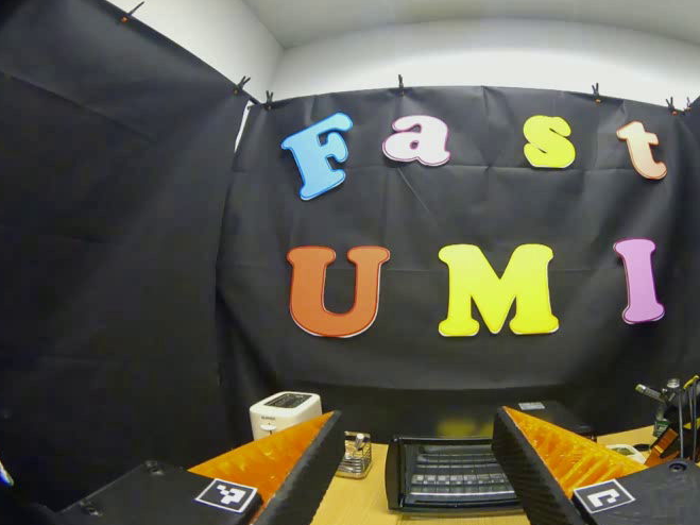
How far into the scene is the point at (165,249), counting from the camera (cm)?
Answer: The camera is 87.0 centimeters from the point at (165,249).
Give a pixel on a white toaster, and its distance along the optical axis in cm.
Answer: (283,413), 63.4 centimeters
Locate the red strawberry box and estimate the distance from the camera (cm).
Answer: I can't spot any red strawberry box.
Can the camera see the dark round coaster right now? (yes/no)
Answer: No
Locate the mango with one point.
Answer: There isn't a mango in this view.
